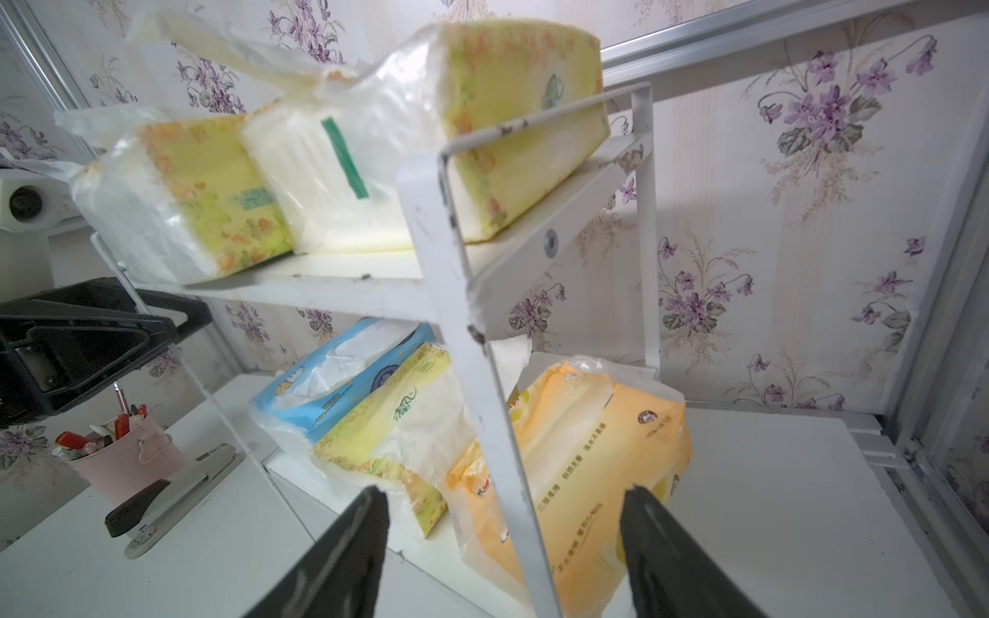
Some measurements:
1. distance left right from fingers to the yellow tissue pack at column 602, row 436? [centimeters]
Right 6.0 cm
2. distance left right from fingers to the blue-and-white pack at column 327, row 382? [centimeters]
Left 13.4 cm
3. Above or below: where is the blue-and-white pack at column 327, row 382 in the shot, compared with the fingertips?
Above
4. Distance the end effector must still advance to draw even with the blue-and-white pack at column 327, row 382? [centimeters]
15.2 cm
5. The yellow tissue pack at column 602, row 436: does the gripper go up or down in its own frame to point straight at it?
Down
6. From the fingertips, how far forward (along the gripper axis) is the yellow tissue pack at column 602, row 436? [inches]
3.4 in
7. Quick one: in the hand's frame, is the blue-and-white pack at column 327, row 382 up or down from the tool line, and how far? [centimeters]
Down 8.1 cm
